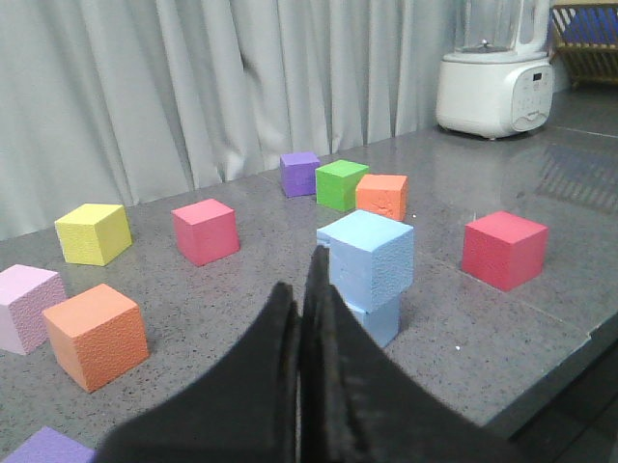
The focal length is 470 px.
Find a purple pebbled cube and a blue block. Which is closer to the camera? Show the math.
Purple pebbled cube: at (299, 166), depth ≈ 77.4 cm
Blue block: at (372, 245), depth ≈ 38.1 cm
Depths: 38.1 < 77.4
Closer: blue block
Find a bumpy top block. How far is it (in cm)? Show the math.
Position in the image: (338, 178)
Edges: (330, 207), (345, 160)
Size in the image = sqrt((345 - 330)^2 + (207 - 160)^2) = 49 px
Actual size ≈ 7.9 cm
Distance from the camera = focal length * actual size / size in the image = 470 * 7.9 / 49 = 75.8 cm
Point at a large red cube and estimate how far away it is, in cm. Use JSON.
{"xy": [505, 243], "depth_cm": 49.3}
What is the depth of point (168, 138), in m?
0.786
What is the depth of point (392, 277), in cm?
40.5
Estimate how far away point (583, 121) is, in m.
1.129
